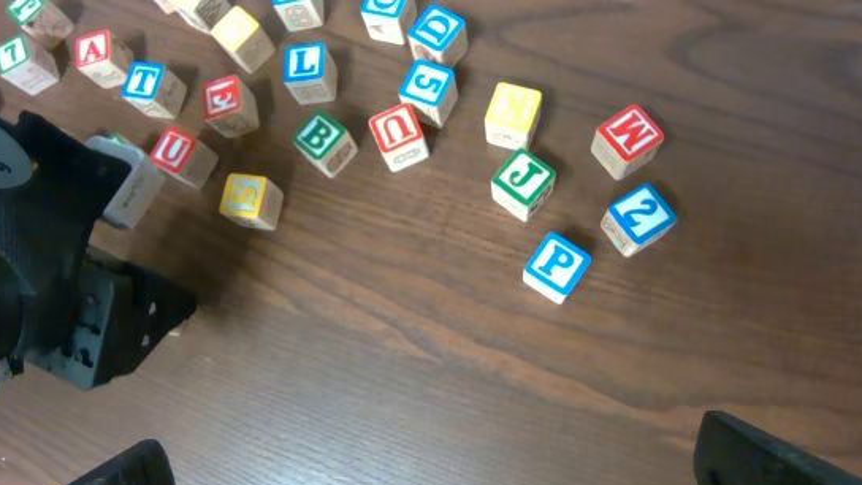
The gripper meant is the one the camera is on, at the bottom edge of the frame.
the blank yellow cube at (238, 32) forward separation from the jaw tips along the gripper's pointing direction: 35.5 centimeters.
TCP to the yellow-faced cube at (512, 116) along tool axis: 27.7 centimeters.
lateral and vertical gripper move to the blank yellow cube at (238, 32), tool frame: 13.7 centimeters left, 8.3 centimeters up.
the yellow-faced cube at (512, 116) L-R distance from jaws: 6.0 centimeters right.
